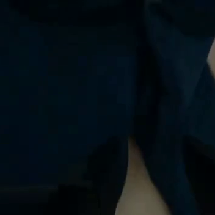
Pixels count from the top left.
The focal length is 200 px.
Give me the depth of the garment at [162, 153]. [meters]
Roughly 0.147 m from the viewpoint.
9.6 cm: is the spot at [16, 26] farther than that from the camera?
yes
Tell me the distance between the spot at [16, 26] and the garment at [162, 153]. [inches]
Approximately 5.4 in.
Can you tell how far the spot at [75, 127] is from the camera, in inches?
Roughly 5.6 in.
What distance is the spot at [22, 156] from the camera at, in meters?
0.133 m or so.
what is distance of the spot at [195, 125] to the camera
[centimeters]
It's 15.9 cm away.
